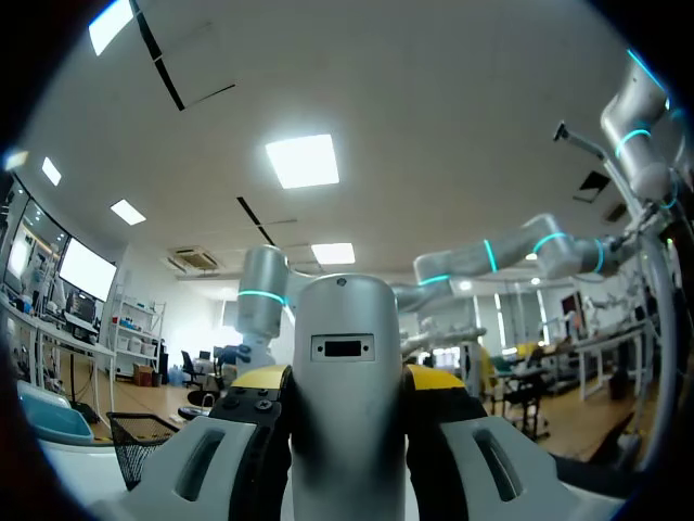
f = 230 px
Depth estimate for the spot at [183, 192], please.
207 centimeters.
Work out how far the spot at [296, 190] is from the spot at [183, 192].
142 centimeters.
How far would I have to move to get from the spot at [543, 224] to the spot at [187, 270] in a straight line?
542 centimeters.
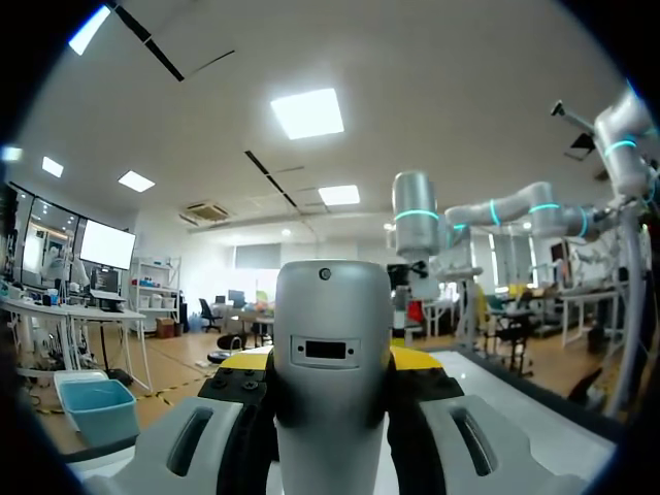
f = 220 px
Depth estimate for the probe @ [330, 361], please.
7 centimeters.
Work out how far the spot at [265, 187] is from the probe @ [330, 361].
344 centimeters.
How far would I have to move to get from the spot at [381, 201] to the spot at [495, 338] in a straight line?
286 centimeters.
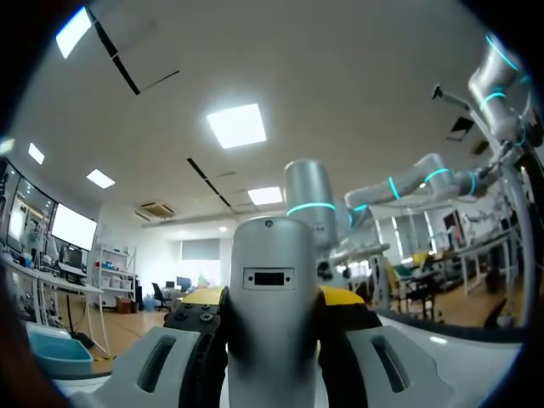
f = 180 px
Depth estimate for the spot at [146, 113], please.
145 centimeters.
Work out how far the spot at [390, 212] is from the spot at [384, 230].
54 centimeters.
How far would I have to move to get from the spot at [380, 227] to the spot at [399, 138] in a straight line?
312 centimeters.
